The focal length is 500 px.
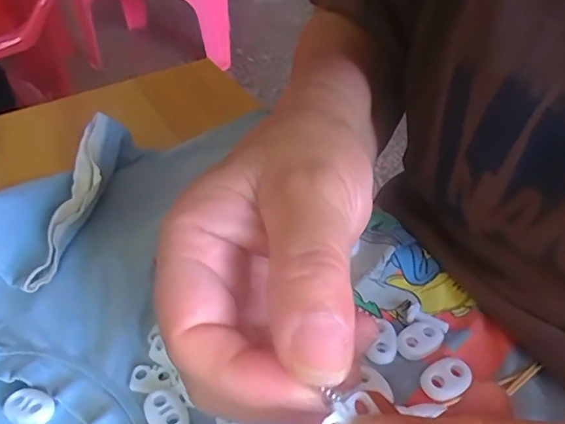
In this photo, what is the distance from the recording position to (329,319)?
128 millimetres

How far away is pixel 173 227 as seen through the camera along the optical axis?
15.0 cm

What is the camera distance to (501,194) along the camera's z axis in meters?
0.217

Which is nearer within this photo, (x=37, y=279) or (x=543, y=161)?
(x=543, y=161)

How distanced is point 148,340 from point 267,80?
4.655 ft

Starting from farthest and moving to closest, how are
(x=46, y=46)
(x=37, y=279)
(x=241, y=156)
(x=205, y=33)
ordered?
(x=205, y=33)
(x=46, y=46)
(x=37, y=279)
(x=241, y=156)

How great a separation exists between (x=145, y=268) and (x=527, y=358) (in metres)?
0.189

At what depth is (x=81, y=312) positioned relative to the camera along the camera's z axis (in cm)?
24.6

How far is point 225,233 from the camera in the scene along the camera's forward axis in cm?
15.1

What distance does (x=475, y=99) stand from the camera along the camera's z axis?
0.698 feet

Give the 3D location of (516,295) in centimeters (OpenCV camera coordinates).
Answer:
(10.4, 3.7, 22.6)

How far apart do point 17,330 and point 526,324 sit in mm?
235

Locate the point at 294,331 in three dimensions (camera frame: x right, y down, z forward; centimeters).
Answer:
(0.3, 3.0, 12.6)

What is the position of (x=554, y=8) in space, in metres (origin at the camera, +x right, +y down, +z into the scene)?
(0.098, -0.073, 0.184)

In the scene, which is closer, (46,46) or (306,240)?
(306,240)

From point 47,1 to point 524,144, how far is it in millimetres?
611

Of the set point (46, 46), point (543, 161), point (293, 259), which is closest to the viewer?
point (293, 259)

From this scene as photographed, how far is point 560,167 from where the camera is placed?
0.196 m

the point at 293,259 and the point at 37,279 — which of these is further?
the point at 37,279

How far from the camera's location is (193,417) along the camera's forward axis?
0.675 feet

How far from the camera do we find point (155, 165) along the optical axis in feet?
1.094

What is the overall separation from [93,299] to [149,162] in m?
0.112

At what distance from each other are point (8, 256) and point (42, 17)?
1.542ft
